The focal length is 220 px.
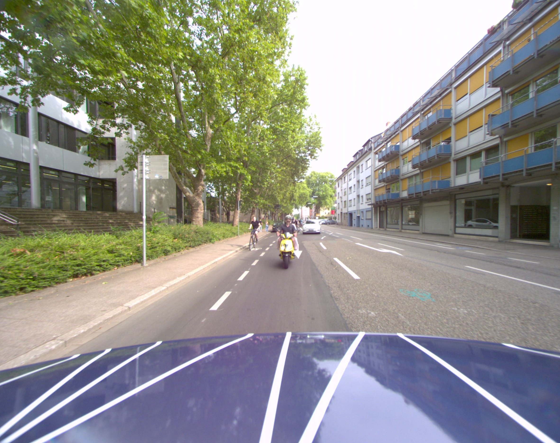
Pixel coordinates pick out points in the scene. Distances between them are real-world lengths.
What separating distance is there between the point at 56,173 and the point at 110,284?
21.9 metres

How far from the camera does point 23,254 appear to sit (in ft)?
16.3

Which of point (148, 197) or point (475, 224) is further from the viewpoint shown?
point (148, 197)

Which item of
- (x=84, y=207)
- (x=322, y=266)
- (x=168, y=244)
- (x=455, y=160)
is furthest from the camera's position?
(x=84, y=207)

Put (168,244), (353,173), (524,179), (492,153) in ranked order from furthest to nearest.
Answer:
(353,173), (492,153), (524,179), (168,244)

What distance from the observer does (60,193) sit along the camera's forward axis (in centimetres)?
1763

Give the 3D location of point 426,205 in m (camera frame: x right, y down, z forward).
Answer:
(13.85, -1.50, 19.71)

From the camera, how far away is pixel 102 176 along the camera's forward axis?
20.7 m

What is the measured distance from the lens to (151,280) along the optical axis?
19.9 ft

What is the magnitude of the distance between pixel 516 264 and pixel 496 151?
943 centimetres

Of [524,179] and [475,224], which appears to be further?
[475,224]

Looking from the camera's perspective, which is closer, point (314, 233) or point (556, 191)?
point (556, 191)

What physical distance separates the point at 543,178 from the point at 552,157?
217 centimetres

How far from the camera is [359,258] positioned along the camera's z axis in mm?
8678

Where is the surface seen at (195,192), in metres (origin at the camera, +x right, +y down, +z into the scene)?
(-5.01, -1.69, 13.13)

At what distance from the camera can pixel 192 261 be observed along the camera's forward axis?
8639 mm

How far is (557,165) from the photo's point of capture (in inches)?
340

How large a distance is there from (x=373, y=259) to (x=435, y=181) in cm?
1245

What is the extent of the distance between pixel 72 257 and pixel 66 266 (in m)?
0.48

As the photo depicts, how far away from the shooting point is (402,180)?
2406cm

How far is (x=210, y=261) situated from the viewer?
8918 millimetres

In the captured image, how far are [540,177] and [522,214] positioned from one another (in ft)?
9.21

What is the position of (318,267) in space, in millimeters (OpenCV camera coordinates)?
(1329, 1591, 7317)
